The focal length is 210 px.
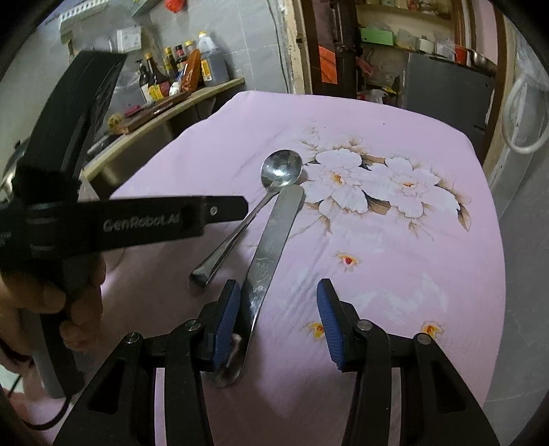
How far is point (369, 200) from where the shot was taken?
166 millimetres

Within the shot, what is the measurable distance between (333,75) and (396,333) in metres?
1.533

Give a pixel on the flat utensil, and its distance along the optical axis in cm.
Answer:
[275,237], 15.3 cm

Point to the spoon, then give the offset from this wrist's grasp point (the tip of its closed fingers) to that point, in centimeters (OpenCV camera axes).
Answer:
(280, 168), offset (0.3, -9.5, 6.1)

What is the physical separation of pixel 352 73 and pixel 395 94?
36.7cm

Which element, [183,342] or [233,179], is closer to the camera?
[183,342]

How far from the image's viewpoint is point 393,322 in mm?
99

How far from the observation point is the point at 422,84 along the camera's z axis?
0.562 meters

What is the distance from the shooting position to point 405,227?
0.463 feet

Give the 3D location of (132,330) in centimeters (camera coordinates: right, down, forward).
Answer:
(-10.6, 7.3, 11.7)

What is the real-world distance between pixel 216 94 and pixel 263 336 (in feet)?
2.676

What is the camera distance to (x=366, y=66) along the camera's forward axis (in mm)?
1123

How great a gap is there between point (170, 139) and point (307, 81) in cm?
54.7

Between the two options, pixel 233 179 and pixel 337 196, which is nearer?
pixel 337 196

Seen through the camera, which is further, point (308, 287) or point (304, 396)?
point (308, 287)

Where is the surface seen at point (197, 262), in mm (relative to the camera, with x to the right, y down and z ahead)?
(-59, 23, 150)

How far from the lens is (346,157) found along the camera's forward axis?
0.213 m

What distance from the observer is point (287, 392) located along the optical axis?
0.086 metres

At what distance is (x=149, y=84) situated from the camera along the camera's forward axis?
0.631 m
